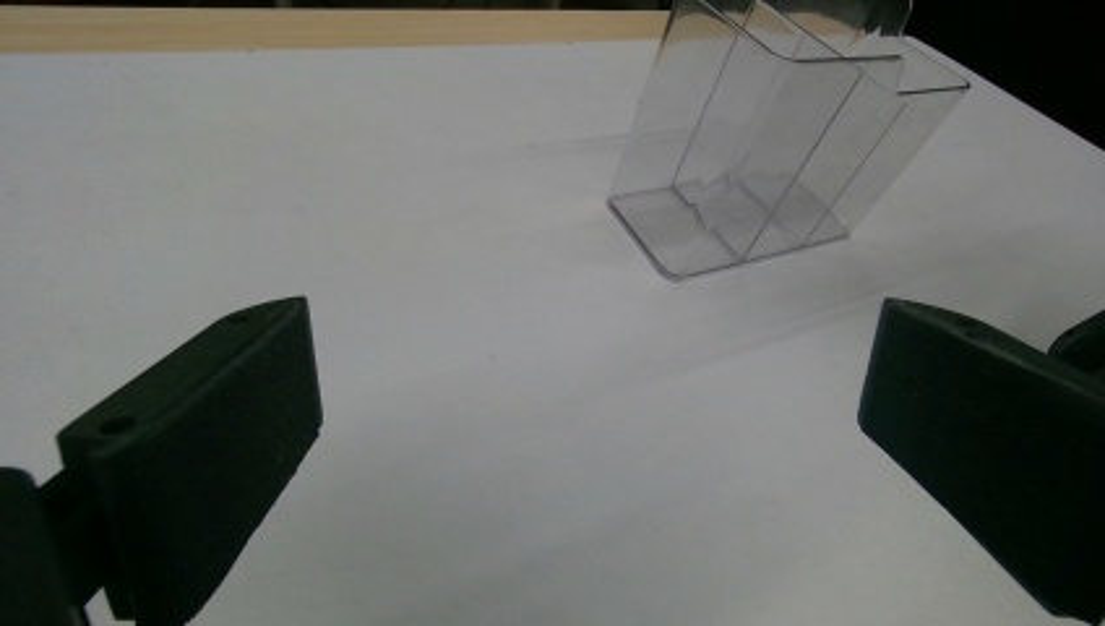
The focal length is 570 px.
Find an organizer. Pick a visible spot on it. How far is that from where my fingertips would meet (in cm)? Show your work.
Where the fingertips would meet: at (604, 345), depth ≈ 11.2 cm
Organizer: at (796, 100), depth ≈ 19.1 cm
Ahead = object depth − fingertip depth = 19.1 − 11.2 = 7.9 cm
Right of the fingertips ≈ 7.3 cm
Down from the fingertips ≈ -7.9 cm
Straight-line distance = √(ahead² + right² + down²) = √(7.9² + 7.3² + (-7.9)²) = 13.3 cm
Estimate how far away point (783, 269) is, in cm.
27.0
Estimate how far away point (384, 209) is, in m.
0.241
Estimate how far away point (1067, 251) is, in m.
0.337
